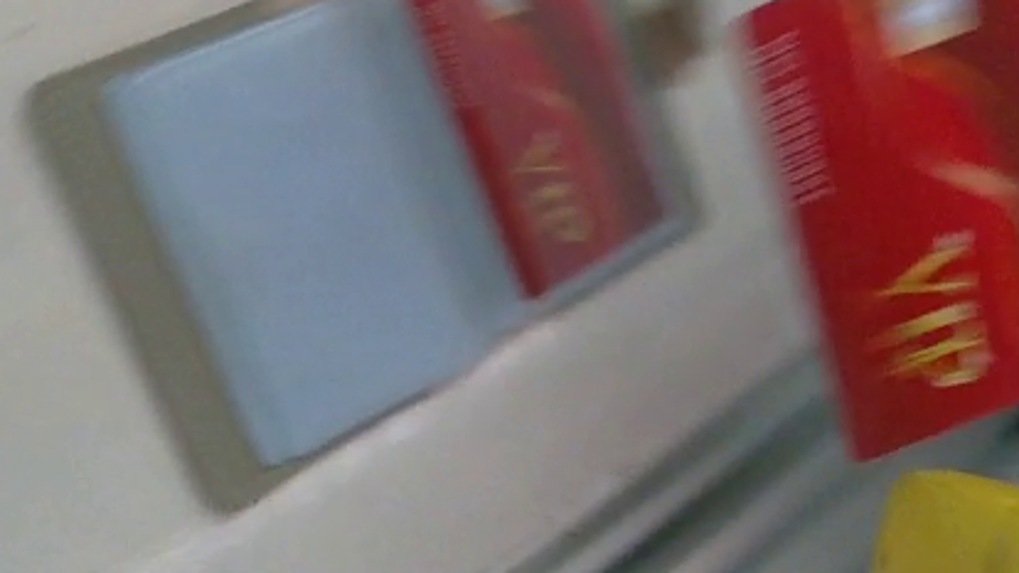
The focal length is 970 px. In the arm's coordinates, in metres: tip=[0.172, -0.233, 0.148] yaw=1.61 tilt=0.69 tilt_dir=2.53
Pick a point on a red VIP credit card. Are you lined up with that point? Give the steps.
Red VIP credit card: at (515, 28)
Spot straight below the gripper: (137, 370)
Gap right in the image ≈ 0.093 m
Gap up in the image ≈ 0.082 m
Image right, in the arm's axes = (cos(yaw), sin(yaw)) = (cos(1.61), sin(1.61)) = (-0.039, 0.999)
Image up, in the arm's axes = (-sin(yaw), cos(yaw)) = (-0.999, -0.039)
Move = gap right × image right + gap up × image up = 0.093 × (-0.039, 0.999) + 0.082 × (-0.999, -0.039) = (-0.086, 0.090) m
Target = tip + move = (0.172, -0.233) + (-0.086, 0.090) = (0.086, -0.143) m
Distance to move = √((-0.086)² + 0.090²) = 0.124 m
Lined up (within 0.02 m)? 0.124 ≥ 0.02, so no
